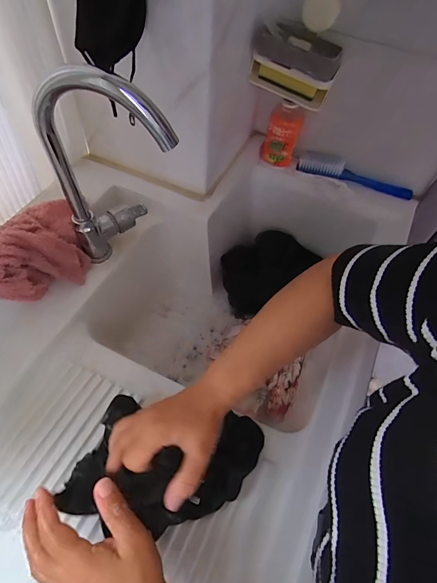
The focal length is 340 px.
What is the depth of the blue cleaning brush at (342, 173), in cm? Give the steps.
Opposite edges: (298, 159), (412, 191)
Real size across the view ≈ 24.1 cm
Size in the image = √((412 - 298)² + (191 - 159)²) = 118 px
Depth = focal length × real size / size in the image = 340 × 24.1 / 118 = 69.4 cm
